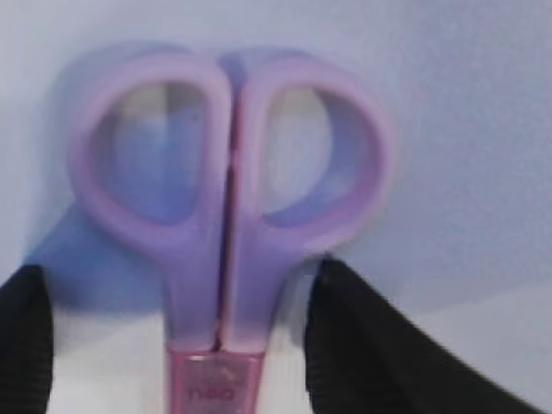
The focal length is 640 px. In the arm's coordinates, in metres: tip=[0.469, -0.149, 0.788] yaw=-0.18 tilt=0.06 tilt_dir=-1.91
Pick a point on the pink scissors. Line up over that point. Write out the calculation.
Pink scissors: at (226, 258)
Going straight down, the gripper lands at: (174, 280)
Offset right in the image: about 0.010 m
Offset up in the image: about 0.009 m
Image right, in the arm's axes = (cos(yaw), sin(yaw)) = (cos(-0.18), sin(-0.18)) = (0.984, -0.179)
Image up, in the arm's axes = (-sin(yaw), cos(yaw)) = (0.179, 0.984)
Move = offset right * image right + offset up * image up = 0.010 * (0.984, -0.179) + 0.009 * (0.179, 0.984) = (0.011, 0.007) m
Target = tip + move = (0.469, -0.149) + (0.011, 0.007) = (0.480, -0.142) m
Length of the move = sqrt(0.011^2 + 0.007^2) = 0.013 m
Already lined up (within 0.02 m)? 0.013 < 0.02, so yes
